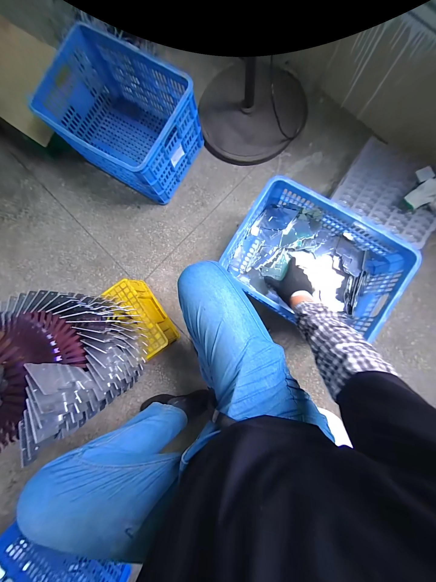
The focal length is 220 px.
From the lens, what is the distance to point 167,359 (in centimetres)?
87.9

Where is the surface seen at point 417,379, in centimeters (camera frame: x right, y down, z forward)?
(71.4, 31.4, 77.8)

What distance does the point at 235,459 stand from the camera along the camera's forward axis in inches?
11.45

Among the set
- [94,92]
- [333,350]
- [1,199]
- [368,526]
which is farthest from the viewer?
[1,199]

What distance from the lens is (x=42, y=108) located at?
2.182 ft

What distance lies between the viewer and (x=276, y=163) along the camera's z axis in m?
0.85

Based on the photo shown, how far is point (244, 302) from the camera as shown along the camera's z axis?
0.48 m

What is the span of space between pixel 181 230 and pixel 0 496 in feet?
3.99

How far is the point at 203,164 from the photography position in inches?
34.18

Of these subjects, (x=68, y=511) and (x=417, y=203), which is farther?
(x=417, y=203)

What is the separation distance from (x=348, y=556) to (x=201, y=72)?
1.29 m

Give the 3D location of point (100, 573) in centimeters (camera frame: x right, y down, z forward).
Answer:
(-37.5, 90.4, 69.7)

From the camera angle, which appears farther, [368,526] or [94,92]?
[94,92]

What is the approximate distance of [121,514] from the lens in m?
0.42

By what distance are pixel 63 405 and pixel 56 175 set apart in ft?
2.93

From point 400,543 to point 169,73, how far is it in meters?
0.96

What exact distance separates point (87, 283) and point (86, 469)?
644 mm

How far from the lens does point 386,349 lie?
0.80m

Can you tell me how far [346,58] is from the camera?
67.2 centimetres

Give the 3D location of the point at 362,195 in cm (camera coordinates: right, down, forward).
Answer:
(49.0, -32.2, 73.9)

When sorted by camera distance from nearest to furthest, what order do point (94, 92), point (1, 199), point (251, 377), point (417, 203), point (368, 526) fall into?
point (368, 526) → point (251, 377) → point (417, 203) → point (94, 92) → point (1, 199)

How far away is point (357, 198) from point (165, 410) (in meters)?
0.94

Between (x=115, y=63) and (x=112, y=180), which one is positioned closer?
(x=115, y=63)
